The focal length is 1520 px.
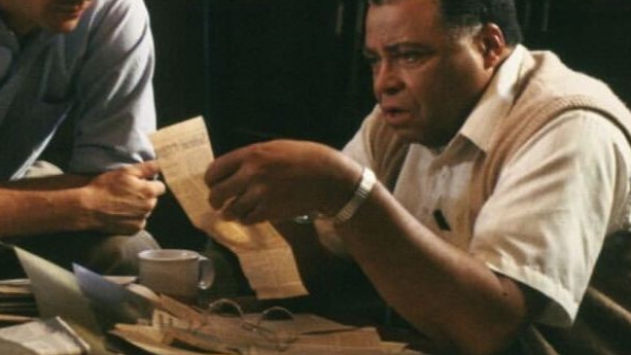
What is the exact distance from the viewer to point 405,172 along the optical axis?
2514 mm

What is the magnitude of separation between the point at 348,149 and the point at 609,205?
2.16 feet

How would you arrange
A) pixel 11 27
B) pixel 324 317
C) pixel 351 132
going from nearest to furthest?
pixel 324 317
pixel 11 27
pixel 351 132

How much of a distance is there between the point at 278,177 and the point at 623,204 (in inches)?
21.1

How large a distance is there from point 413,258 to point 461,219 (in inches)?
15.3

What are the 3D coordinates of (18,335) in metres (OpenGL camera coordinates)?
(-0.34, -0.18, -1.74)

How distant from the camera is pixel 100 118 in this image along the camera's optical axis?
3.08 metres

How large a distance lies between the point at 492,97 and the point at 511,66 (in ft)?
0.24

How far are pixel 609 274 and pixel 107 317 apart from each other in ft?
2.51

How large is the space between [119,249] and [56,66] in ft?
1.35

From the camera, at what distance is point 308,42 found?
5874mm

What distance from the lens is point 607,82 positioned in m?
5.92

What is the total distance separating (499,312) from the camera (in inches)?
77.2

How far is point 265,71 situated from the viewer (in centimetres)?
617

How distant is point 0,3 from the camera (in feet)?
9.55

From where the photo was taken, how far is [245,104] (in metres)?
6.30

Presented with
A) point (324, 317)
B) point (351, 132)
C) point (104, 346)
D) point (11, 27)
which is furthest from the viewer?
point (351, 132)

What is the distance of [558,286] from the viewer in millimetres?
2029

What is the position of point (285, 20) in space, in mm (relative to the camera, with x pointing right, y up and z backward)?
(-118, 623, -5988)

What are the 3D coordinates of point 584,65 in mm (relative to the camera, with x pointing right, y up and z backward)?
(1097, 459, -6236)

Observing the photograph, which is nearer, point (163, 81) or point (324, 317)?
point (324, 317)

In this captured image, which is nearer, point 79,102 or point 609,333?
point 609,333
